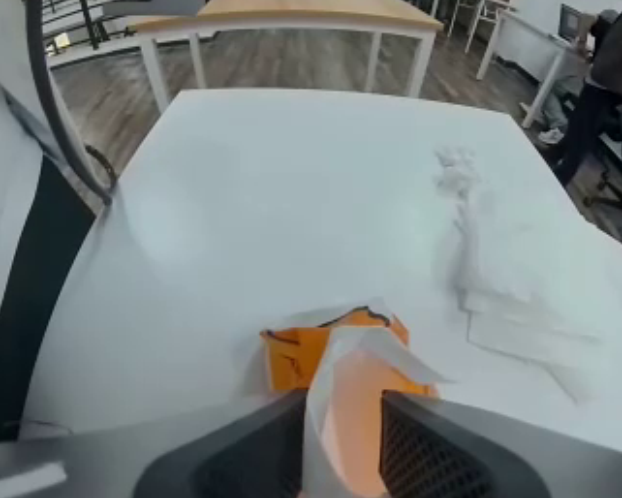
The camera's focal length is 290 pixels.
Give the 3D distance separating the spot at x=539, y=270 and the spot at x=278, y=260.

It comes to 229mm.

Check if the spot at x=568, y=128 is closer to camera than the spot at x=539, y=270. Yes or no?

no

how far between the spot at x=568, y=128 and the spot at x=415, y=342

It comes to 1712mm.

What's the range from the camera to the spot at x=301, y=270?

Depth: 244mm.

